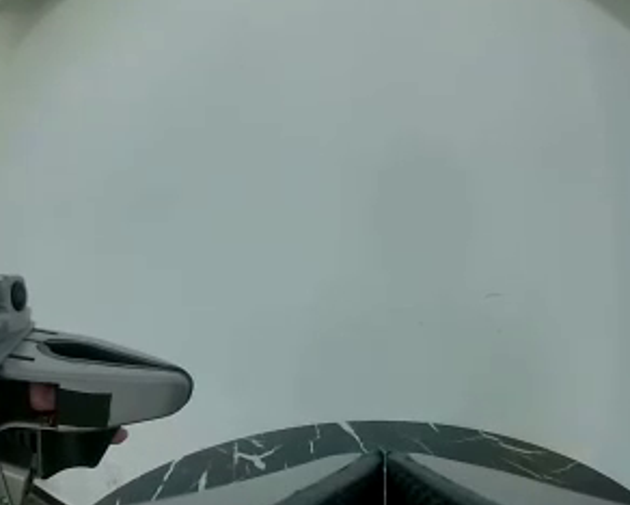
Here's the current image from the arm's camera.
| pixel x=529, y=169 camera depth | 22.3 inches |
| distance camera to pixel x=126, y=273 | 35.3 inches |
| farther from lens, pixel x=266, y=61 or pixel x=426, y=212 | pixel x=266, y=61 |
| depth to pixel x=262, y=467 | 19.1 inches |
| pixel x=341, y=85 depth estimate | 28.8 inches |
